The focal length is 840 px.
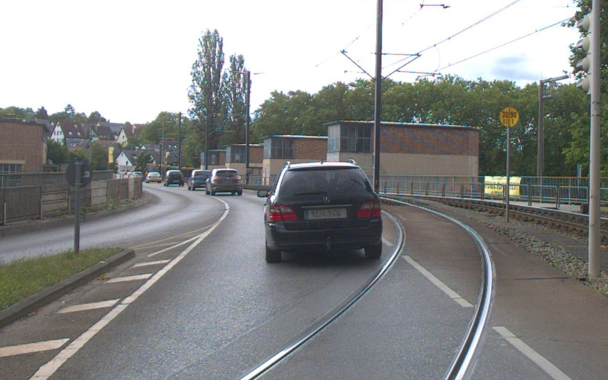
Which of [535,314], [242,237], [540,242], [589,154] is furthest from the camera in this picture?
[589,154]

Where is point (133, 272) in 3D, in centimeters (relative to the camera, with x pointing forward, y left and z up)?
(1345, 264, -122)

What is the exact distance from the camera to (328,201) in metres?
11.2

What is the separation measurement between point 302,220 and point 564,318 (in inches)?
165

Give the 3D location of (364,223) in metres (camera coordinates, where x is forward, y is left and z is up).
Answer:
(11.16, -0.79, -0.43)

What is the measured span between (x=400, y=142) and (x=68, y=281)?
6208cm

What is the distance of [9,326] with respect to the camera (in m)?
8.33

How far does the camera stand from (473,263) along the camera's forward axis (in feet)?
42.1

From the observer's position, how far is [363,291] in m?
10.6

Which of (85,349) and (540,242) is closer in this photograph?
(85,349)

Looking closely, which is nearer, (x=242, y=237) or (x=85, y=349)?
(x=85, y=349)

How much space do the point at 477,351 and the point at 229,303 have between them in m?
3.67

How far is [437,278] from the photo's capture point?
36.7ft

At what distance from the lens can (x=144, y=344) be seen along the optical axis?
754 centimetres

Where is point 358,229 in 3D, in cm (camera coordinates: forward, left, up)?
(1124, -73, -51)

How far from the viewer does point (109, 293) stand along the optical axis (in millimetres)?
11072

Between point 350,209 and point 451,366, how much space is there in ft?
16.3

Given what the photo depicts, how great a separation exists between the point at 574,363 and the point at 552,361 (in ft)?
0.61

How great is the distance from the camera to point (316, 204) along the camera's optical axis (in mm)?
11244

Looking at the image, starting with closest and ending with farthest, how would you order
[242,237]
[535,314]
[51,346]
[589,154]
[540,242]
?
[51,346], [535,314], [540,242], [242,237], [589,154]

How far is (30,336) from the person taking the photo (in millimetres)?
8211

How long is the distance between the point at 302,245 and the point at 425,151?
6263 centimetres
